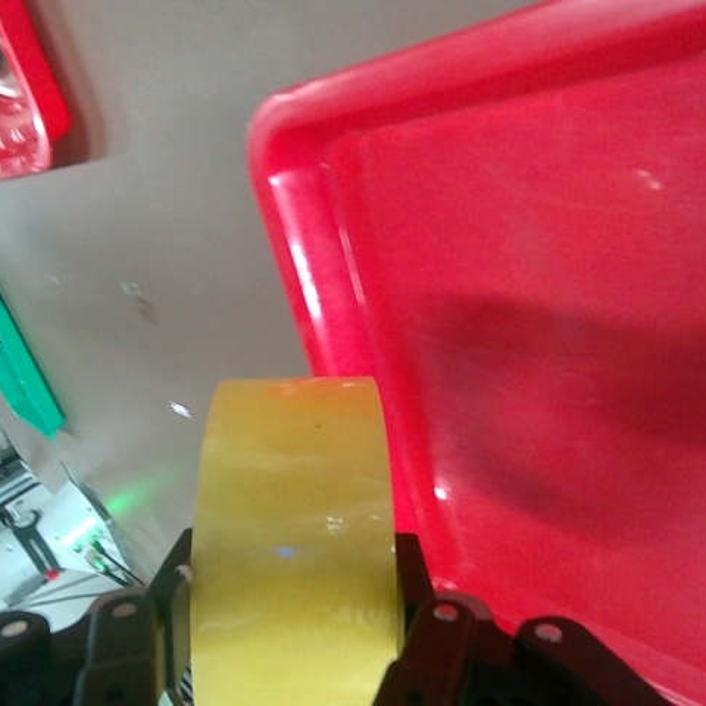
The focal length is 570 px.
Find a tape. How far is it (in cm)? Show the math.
Location: (294, 515)
Edges: (193, 542), (393, 542)
Size in pixels = 393 − 193 = 200 px
Real size ≈ 5.1 cm
Distance from the camera = focal length × real size ÷ size in pixels = 570 × 5.1 ÷ 200 = 14.5 cm
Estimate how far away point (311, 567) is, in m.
0.14
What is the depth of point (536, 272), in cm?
22.2
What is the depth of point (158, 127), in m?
0.36
